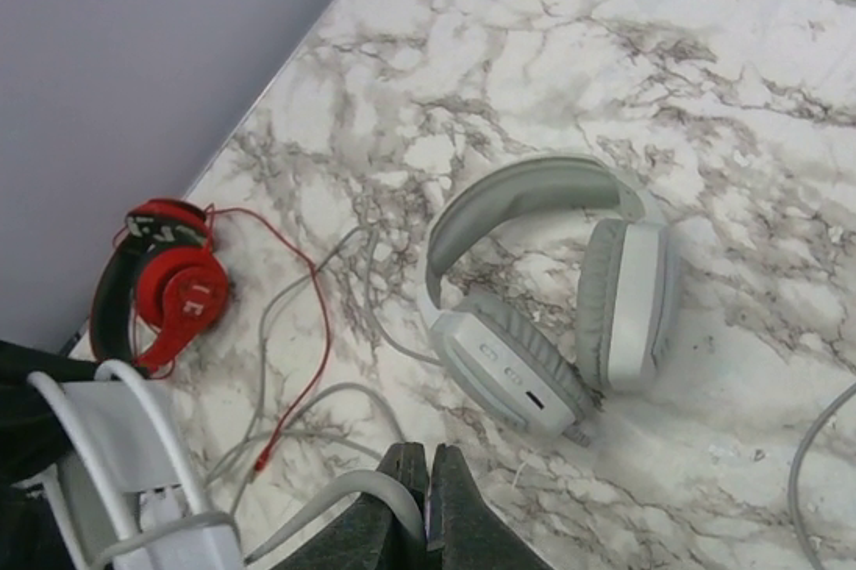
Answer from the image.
**Suppose you skip the red-and-black headphones at (164,272) except when it is nearer the camera than the ear cup at (505,320). Do you skip the red-and-black headphones at (164,272)? Return JSON.**
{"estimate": "yes"}

**If this photo were printed on thin paper and viewed through the back against a light, would the red-and-black headphones at (164,272) appear to the left or right of the ear cup at (505,320)? Return JSON.**
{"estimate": "right"}

**Suppose the red-and-black headphones at (164,272) gets carried past the ear cup at (505,320) to its far side. Would it go right or left across the image? Return JSON.**
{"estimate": "right"}

**First claim: the red-and-black headphones at (164,272) is not nearer the camera than the light grey headphones at (528,386). Second claim: the light grey headphones at (528,386) is not nearer the camera than the red-and-black headphones at (164,272). Which is mistaken, the second claim or the first claim? Return JSON.**
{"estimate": "the second claim"}

**If rows were numbered upward starting from the bottom edge, which of the red-and-black headphones at (164,272) or the light grey headphones at (528,386) would be in a lower-numbered row? Return JSON.**
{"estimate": "the light grey headphones"}

